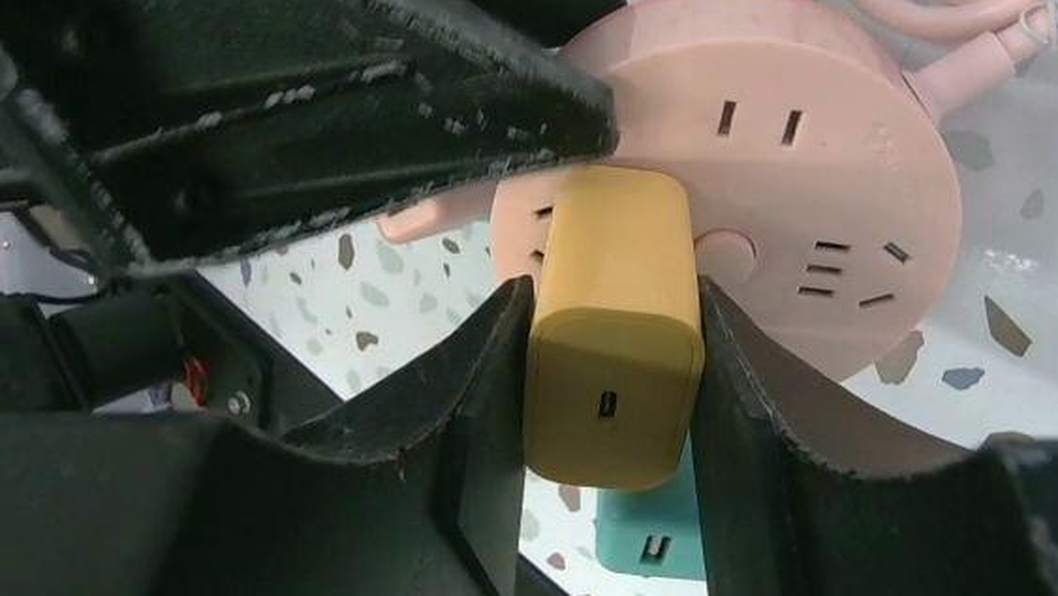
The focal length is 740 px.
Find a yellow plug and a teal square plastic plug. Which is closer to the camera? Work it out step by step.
Yellow plug: at (615, 354), depth: about 11.5 cm
Teal square plastic plug: at (649, 531), depth: about 14.1 cm
Depths: 11.5 < 14.1
Closer: yellow plug
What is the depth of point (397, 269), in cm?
35.1
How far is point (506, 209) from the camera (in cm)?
15.1
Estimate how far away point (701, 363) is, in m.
0.11
